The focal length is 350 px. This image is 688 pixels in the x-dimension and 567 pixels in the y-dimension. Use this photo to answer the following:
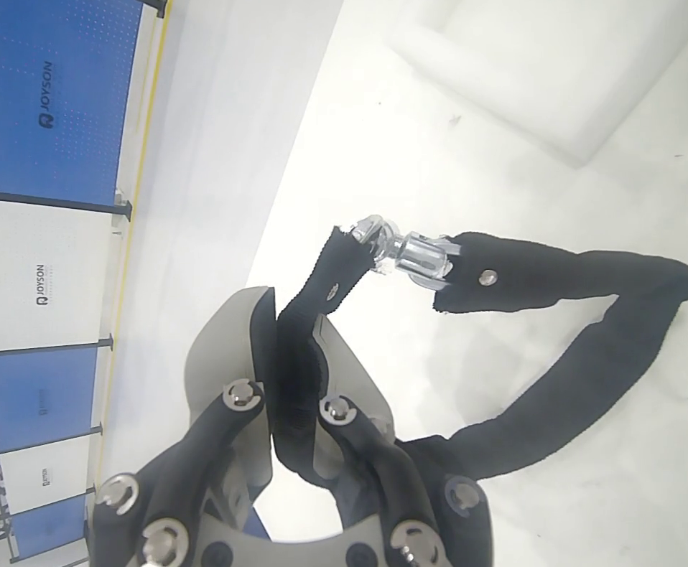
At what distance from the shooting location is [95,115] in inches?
89.96

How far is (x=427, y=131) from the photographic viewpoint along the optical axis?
30.1 centimetres

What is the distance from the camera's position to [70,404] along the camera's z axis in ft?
10.51

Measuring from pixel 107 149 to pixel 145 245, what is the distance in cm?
76.9

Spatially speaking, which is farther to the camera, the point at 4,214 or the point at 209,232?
the point at 4,214

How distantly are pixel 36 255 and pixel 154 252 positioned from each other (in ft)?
3.40

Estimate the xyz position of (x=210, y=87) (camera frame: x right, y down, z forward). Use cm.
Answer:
(-73.3, -108.0, 188.5)

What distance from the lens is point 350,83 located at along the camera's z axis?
35.3cm

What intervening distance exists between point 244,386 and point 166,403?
104.04 inches

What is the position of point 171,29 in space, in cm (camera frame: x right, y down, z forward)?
(-113.1, -168.8, 222.0)

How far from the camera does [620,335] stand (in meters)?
0.20

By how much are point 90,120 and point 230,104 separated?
1.36m

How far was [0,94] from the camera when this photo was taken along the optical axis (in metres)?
1.85

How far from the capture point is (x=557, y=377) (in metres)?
0.22

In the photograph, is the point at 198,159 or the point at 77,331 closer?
the point at 198,159

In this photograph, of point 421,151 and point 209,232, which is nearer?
point 421,151

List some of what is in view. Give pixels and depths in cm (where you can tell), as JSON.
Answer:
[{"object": "black fabric-sleeved cable", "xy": [631, 331]}, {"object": "silver lock cylinder", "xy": [414, 258], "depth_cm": 14.5}]

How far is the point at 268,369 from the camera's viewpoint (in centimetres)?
11.0
